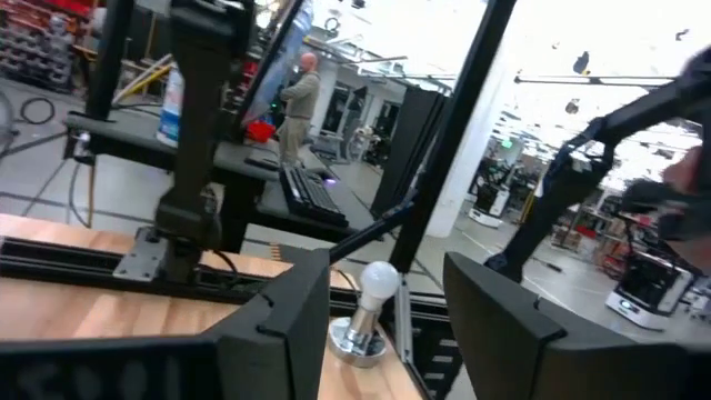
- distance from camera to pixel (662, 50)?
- 357.0 centimetres
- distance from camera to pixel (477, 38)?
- 56.6 centimetres
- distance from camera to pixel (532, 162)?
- 488.1 centimetres
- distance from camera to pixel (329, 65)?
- 471.1 centimetres
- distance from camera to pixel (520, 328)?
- 6.6 centimetres
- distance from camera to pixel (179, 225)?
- 50.2 centimetres
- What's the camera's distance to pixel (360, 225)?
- 95.5 centimetres
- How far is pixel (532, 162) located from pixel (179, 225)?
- 513.7 centimetres
